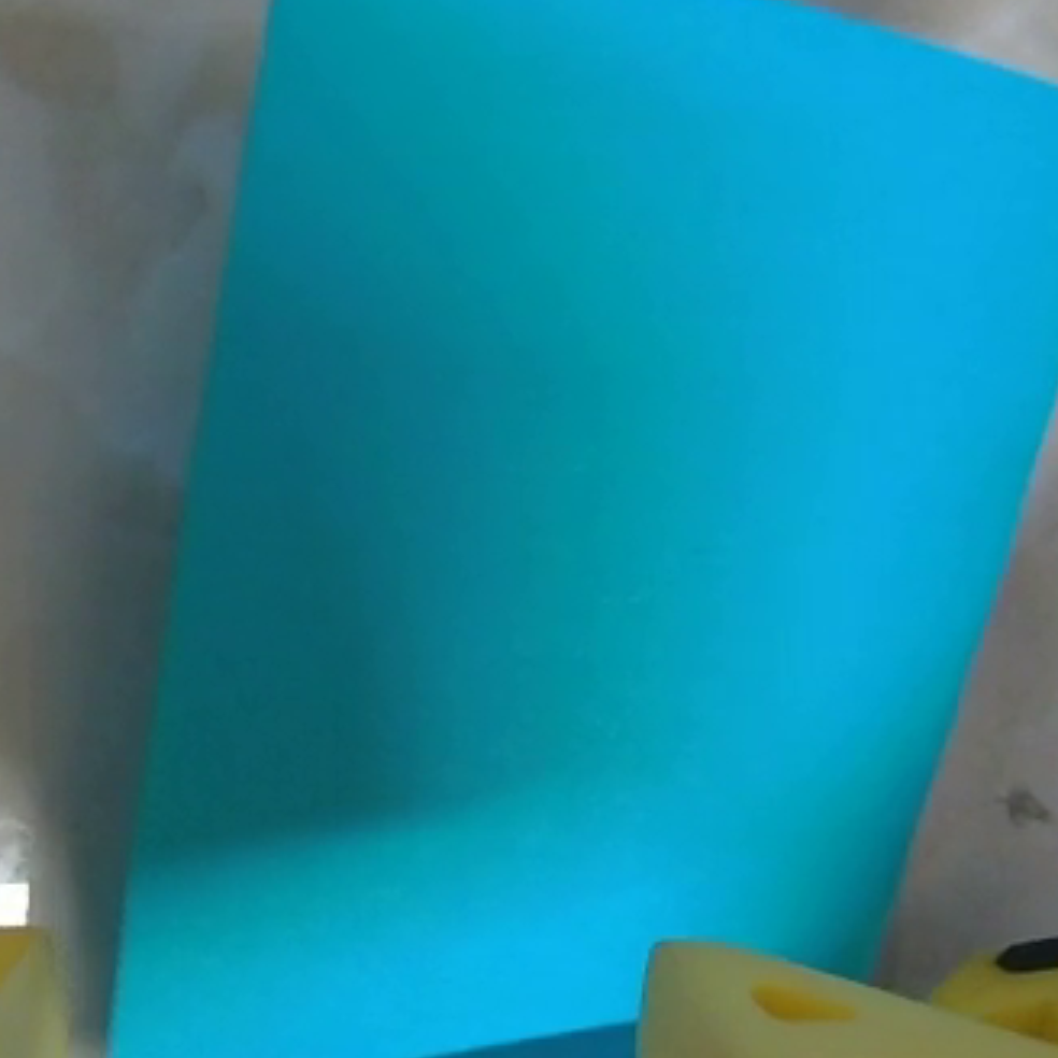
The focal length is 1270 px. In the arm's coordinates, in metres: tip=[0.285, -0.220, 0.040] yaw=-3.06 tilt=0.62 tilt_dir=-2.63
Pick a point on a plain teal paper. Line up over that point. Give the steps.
Plain teal paper: at (620, 459)
Going straight down, the gripper lands at: (232, 890)
Error right in the image ≈ 0.034 m
Error up in the image ≈ 0.036 m
Image right, in the arm's axes = (cos(yaw), sin(yaw)) = (cos(-3.06), sin(-3.06)) = (-0.997, -0.082)
Image up, in the arm's axes = (-sin(yaw), cos(yaw)) = (0.082, -0.997)
Move = error right × image right + error up × image up = 0.034 × (-0.997, -0.082) + 0.036 × (0.082, -0.997) = (-0.031, -0.039) m
Target = tip + move = (0.285, -0.220) + (-0.031, -0.039) = (0.254, -0.259) m
Length of the move = √((-0.031)² + (-0.039)²) = 0.050 m
Lined up before the move (within 0.02 m)? 0.050 ≥ 0.02, so no
